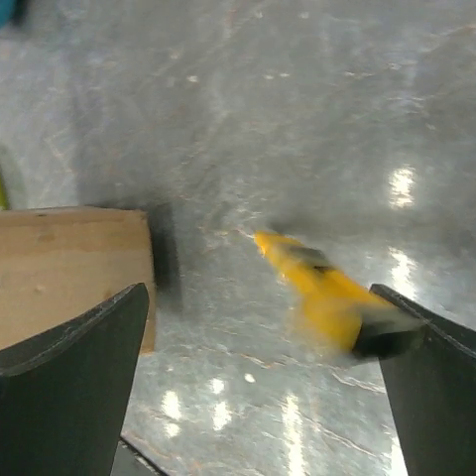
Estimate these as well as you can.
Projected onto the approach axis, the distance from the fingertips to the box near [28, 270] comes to 2 inches.
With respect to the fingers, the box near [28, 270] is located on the left.
